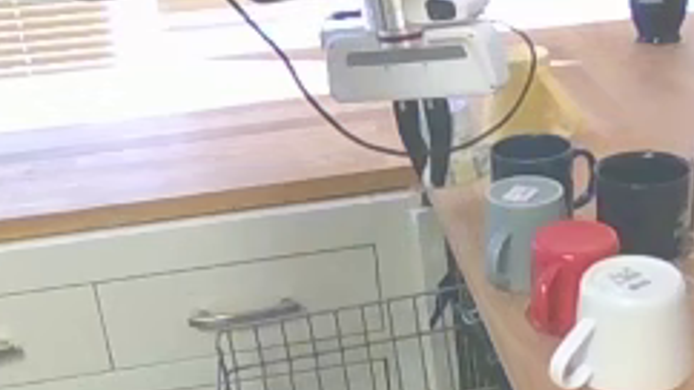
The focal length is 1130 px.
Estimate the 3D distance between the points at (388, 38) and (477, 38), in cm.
9.7
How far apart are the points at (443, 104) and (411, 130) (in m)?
0.05
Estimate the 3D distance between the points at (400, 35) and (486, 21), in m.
0.09
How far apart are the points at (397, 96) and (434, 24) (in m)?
0.10
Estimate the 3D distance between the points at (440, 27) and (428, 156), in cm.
15.6
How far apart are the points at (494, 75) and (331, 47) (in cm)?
18.8
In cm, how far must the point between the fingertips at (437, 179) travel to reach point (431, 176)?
0.7
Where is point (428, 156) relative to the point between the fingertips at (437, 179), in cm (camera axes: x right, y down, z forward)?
-0.9, -2.5, -0.6
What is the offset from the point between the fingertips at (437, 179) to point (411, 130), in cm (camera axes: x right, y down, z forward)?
-2.6, -5.1, -2.3
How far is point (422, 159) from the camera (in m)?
1.20
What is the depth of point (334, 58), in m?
1.19
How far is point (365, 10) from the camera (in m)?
1.13
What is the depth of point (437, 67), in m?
1.14
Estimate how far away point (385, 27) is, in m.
1.12
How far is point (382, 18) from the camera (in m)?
1.12
